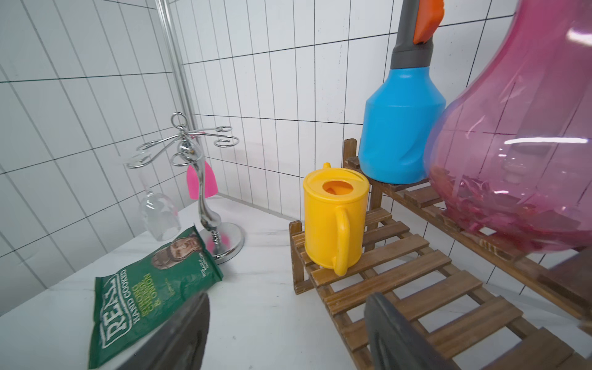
If this image were split down the middle into two tiles, which tile would hold the blue sprayer, right or left? right
Which answer, right or left, is the true side of the gripper where the blue sprayer sits in the camera view? right
